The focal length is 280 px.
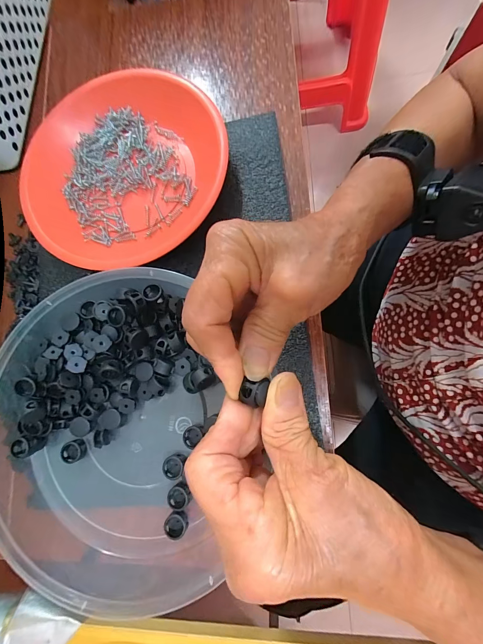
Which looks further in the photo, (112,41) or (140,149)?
(112,41)

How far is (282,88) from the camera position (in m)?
0.286

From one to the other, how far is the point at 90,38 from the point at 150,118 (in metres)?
0.164

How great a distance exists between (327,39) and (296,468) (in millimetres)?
1225

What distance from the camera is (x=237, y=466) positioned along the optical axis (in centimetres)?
12.1

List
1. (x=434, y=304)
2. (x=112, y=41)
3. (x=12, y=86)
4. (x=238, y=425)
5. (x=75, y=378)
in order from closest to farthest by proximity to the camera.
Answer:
(x=238, y=425) → (x=75, y=378) → (x=434, y=304) → (x=12, y=86) → (x=112, y=41)

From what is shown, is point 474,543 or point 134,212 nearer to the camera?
point 474,543

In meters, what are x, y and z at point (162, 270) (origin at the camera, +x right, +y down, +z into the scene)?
(-0.063, -0.041, 0.221)

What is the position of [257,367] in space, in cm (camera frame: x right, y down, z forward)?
(0.8, 2.3, 14.4)

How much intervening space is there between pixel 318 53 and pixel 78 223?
1.008 m

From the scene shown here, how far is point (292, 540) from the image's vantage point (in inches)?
3.97

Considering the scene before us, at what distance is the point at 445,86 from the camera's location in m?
0.208

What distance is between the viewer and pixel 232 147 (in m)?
0.267

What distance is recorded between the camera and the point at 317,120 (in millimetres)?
809

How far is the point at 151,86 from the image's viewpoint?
10.40 inches

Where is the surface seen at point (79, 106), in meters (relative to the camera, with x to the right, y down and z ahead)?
(-0.157, -0.209, 0.270)

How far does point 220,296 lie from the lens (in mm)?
127

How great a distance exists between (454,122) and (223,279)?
20.9 cm

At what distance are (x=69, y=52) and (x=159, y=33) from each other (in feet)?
0.375

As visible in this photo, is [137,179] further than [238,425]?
Yes

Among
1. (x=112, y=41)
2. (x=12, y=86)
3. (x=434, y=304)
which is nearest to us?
(x=434, y=304)

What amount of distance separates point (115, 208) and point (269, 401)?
0.790 feet

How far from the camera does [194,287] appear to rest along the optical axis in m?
0.128
